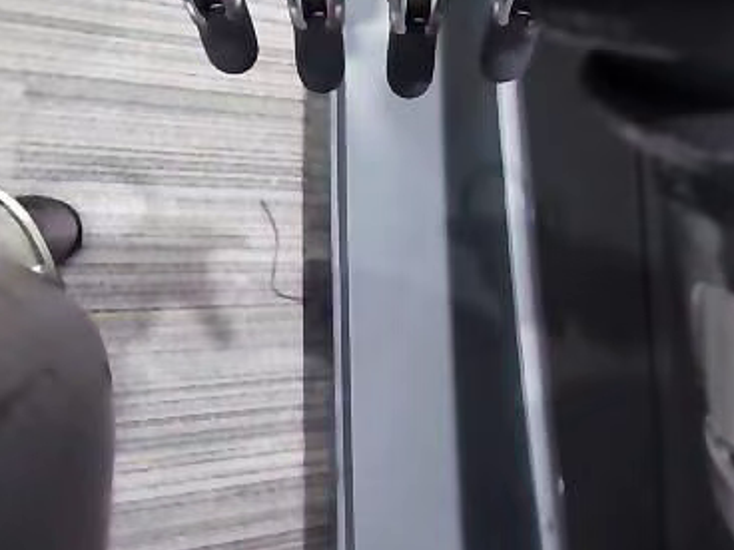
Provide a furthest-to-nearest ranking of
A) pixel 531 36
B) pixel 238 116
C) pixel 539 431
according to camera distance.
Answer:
1. pixel 238 116
2. pixel 539 431
3. pixel 531 36

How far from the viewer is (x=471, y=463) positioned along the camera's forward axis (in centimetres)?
54.0

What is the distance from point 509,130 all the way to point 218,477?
435 millimetres

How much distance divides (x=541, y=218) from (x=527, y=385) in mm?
157

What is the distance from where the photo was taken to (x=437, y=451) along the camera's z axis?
52.9 cm

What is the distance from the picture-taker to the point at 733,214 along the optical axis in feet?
0.224

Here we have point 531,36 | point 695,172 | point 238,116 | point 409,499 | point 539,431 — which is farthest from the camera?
point 238,116

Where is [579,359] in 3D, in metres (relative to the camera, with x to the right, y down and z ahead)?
(0.204, 0.081, 0.580)

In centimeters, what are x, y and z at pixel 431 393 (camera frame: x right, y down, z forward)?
(5.7, 10.2, 53.0)

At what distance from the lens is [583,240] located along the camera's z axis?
1.926ft

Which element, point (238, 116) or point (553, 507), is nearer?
point (553, 507)

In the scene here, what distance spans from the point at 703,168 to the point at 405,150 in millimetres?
474

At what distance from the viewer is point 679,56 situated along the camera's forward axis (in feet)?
0.194

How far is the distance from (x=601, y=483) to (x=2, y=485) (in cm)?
55.5

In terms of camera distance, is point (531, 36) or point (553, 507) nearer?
point (531, 36)

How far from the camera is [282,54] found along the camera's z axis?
0.638 m

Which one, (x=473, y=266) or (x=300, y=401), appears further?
(x=300, y=401)

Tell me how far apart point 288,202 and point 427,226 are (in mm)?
177

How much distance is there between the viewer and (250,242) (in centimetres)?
62.8

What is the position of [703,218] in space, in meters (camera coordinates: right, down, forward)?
(0.041, -0.007, 0.072)

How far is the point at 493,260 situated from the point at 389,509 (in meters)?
0.231

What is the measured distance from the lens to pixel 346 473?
50.2 cm

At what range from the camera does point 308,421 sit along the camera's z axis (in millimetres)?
638
